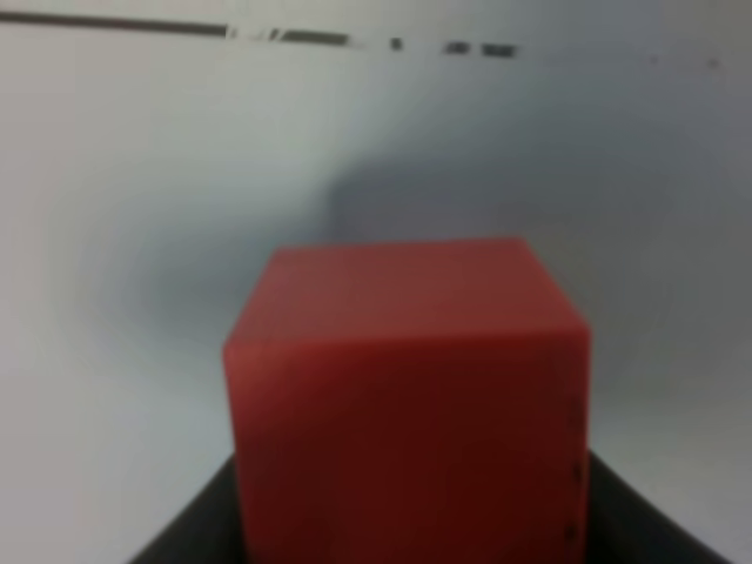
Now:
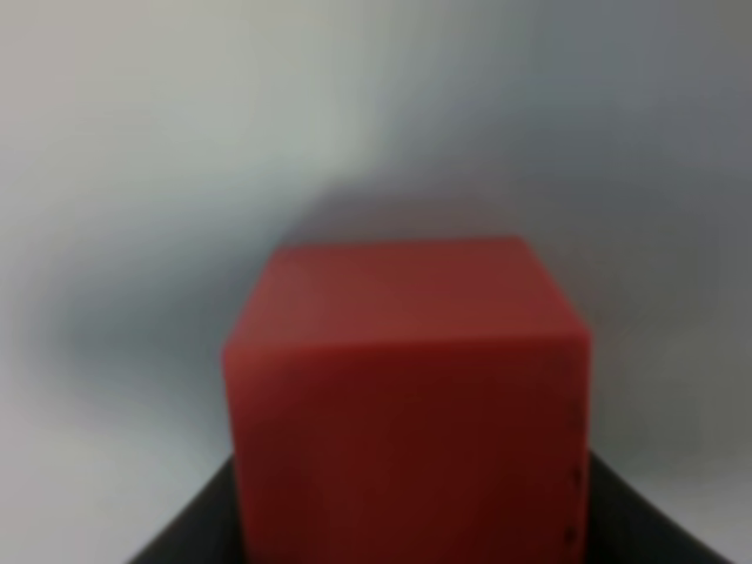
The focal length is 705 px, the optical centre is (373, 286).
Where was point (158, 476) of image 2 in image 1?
[188, 456]
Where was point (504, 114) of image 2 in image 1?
[506, 164]
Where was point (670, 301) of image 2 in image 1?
[636, 327]
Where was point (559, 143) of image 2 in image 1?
[550, 190]
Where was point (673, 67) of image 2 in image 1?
[645, 135]
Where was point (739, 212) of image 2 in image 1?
[695, 255]
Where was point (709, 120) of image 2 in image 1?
[672, 179]
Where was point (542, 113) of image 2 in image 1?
[537, 165]
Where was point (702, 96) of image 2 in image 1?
[667, 160]
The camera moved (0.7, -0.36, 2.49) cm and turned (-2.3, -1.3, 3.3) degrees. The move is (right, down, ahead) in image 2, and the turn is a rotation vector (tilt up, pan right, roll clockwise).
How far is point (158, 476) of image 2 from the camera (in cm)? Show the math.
Match in image 1: (188, 456)
Lens distortion: small
Without the rotation = (188, 456) rotated by (2.3, 1.3, -3.3) degrees = (216, 435)
Disparity in x = 216 − 158 = 58 px
Pixels from centre = 216 − 373 = -157 px
Depth = (focal length × move right − pixels from centre × move ahead) / disparity = (705 × 0.7 − (-157) × 2.49) / 58 = (493.5 − (-390.93)) / 58 = 884.43 / 58 = 15.2 cm
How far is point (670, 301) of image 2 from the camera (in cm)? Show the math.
Match in image 1: (636, 327)
Lens distortion: small
Without the rotation = (636, 327) rotated by (2.3, 1.3, -3.3) degrees = (655, 283)
Disparity in y = 283 − 301 = -18 px
Pixels from centre = 283 − 286 = -3 px
Depth = (focal length × move down − pixels from centre × move ahead) / disparity = (705 × (-0.36) − (-3) × 2.49) / (-18) = (-253.8 − (-7.47)) / (-18) = -246.33 / (-18) = 13.7 cm
